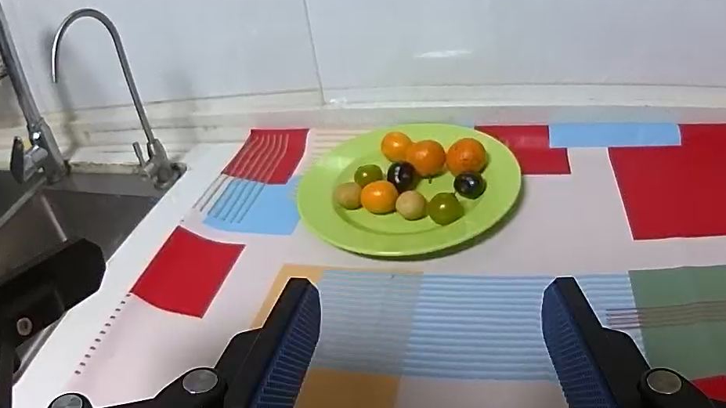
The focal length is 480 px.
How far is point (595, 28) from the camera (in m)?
0.489
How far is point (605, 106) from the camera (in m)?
0.519
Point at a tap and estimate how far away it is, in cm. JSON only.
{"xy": [34, 160], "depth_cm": 56.6}
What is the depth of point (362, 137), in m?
0.547
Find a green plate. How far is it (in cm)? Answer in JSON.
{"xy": [360, 232], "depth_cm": 41.9}
